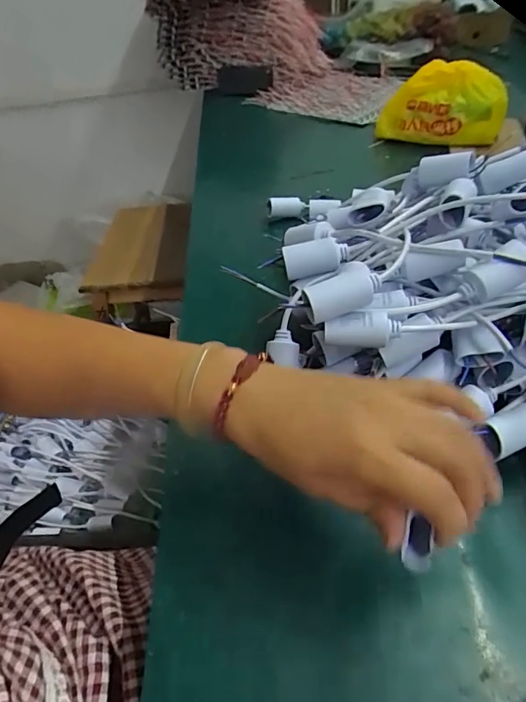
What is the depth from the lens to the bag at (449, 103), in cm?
75.4
